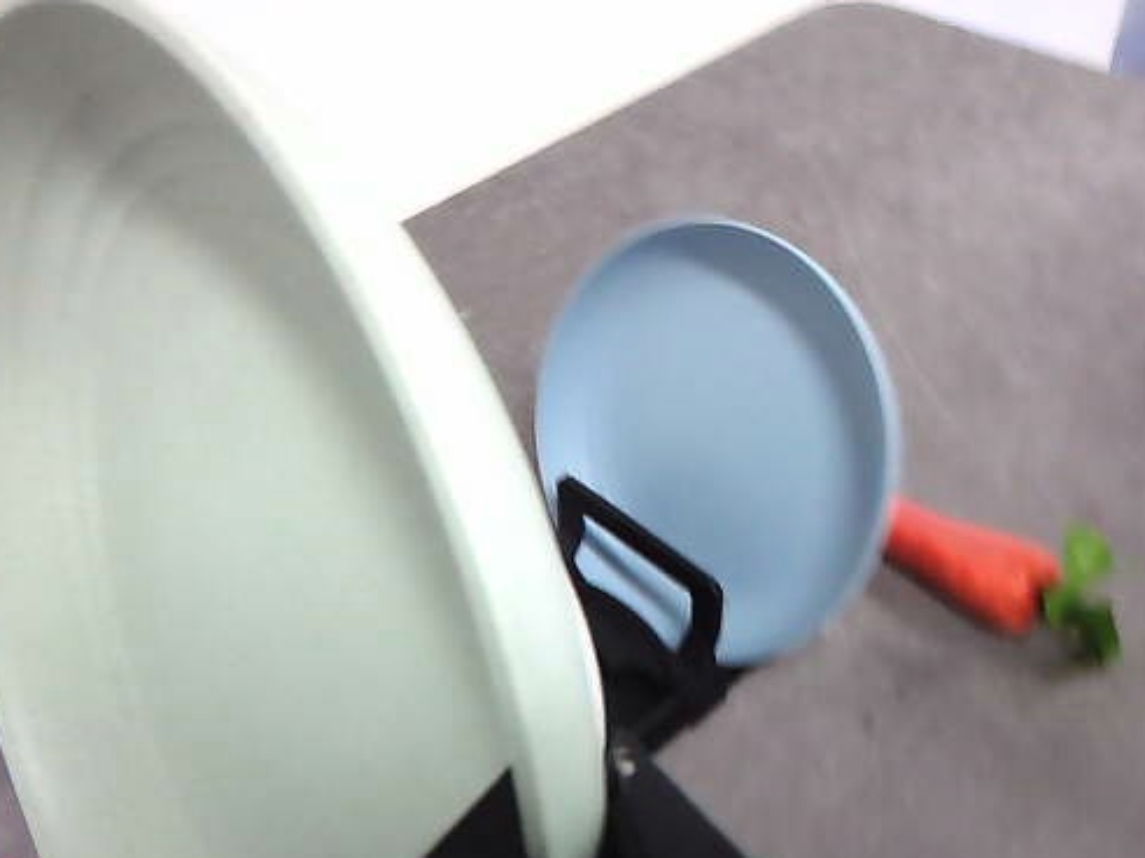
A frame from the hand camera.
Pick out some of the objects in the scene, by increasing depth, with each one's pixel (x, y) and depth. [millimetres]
- light blue plate: [712, 381]; 495 mm
- red carrot: [1001, 579]; 512 mm

